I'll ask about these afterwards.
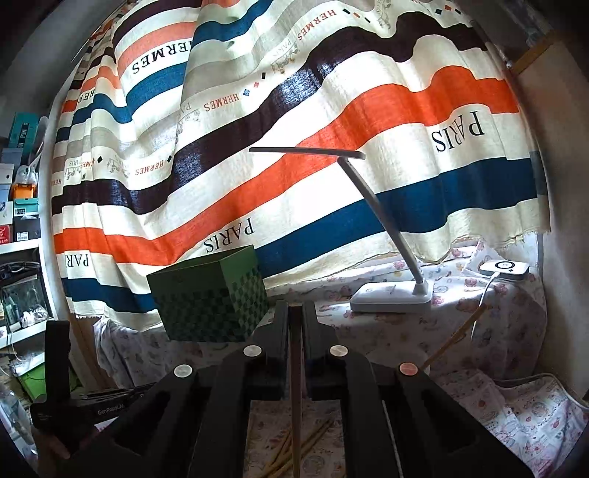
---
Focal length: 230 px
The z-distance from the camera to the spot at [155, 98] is 34.9 cm.
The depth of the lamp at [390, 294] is 31.6 cm.
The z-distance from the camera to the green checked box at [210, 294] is 31.7 cm.
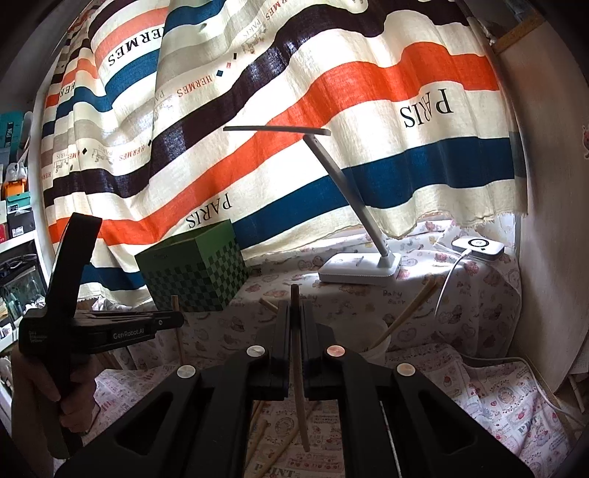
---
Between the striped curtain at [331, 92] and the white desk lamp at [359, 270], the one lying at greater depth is the white desk lamp.
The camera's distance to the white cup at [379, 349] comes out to 25.3 cm.
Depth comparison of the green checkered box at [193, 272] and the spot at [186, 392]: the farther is the green checkered box at [193, 272].
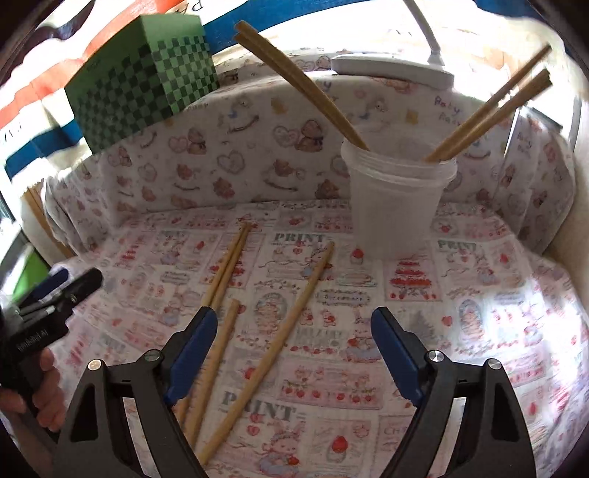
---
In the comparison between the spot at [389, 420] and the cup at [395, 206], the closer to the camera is the spot at [389, 420].
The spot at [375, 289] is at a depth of 18.2 cm.
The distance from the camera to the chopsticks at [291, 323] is 17.2 cm.
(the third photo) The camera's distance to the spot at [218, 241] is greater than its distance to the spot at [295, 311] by 7.3 cm.
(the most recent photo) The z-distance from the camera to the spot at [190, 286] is 21.1 cm.
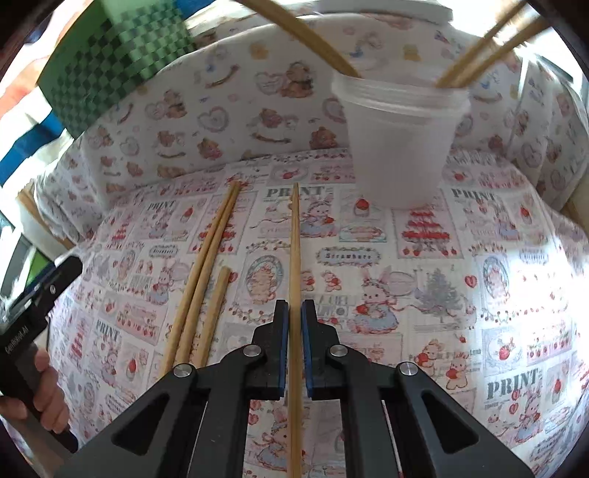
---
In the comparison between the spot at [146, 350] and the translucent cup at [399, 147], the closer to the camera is the translucent cup at [399, 147].
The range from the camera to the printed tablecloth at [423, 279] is 13.3 cm.
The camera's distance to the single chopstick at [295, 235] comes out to 16.4 cm.
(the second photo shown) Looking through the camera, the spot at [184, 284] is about 35.9 cm away.
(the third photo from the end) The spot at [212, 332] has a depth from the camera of 41.2 cm.
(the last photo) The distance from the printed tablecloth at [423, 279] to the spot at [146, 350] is 22.0 cm.
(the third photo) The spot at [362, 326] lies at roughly 16.2 cm from the camera.
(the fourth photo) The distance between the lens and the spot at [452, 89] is 7.6 cm.
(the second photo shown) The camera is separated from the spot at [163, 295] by 38.1 cm.
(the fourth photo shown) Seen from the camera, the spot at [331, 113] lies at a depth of 19.0 cm.
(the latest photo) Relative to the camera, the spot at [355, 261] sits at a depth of 15.2 cm.
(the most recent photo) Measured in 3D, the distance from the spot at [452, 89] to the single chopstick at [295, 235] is 14.4 cm.
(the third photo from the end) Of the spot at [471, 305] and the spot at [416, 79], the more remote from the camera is the spot at [471, 305].
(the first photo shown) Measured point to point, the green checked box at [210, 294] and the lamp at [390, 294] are 27.1 cm apart.
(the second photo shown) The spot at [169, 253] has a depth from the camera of 34.3 cm.
